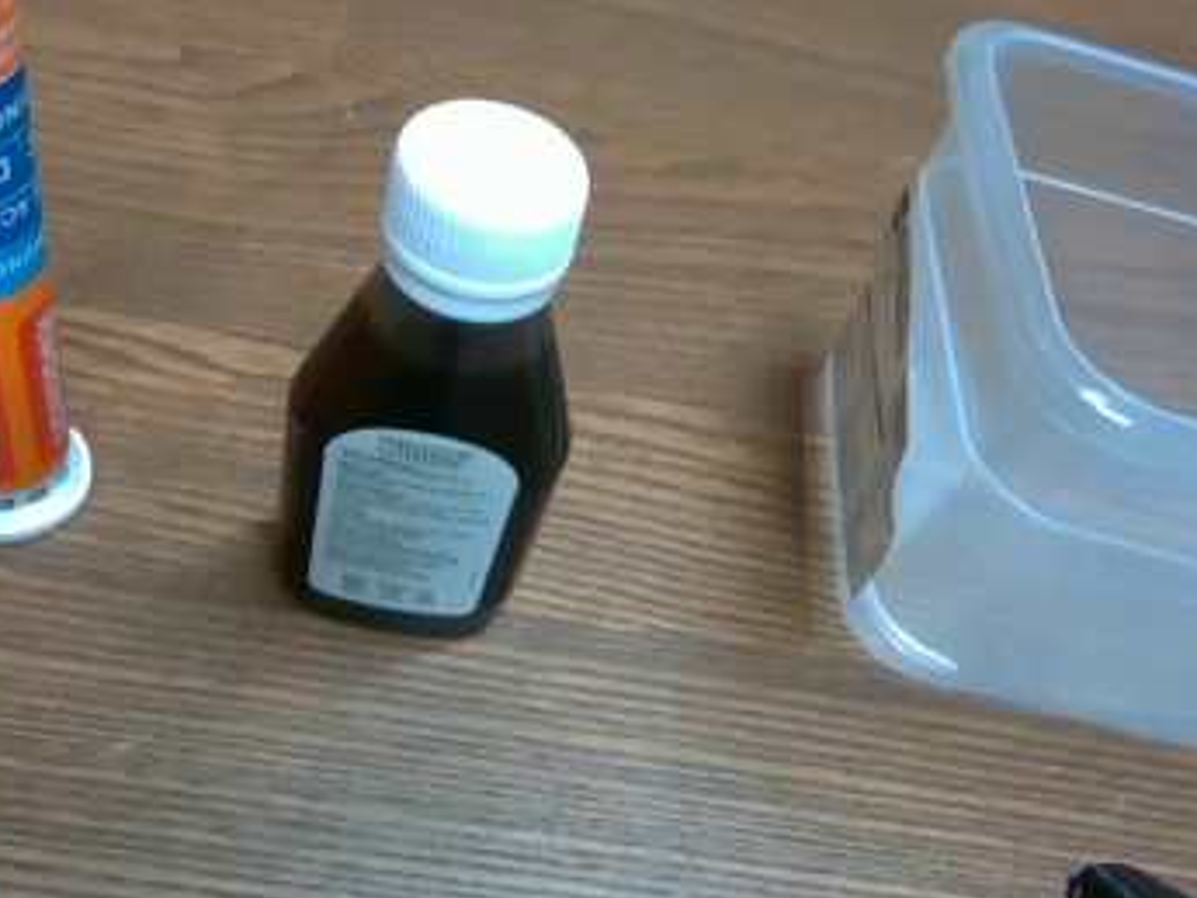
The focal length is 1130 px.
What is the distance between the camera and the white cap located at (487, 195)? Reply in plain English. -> Relative to the camera, the white cap located at (487, 195) sits at a depth of 0.160 m.
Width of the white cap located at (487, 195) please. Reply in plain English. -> For the white cap located at (487, 195), the width is 0.028 m.
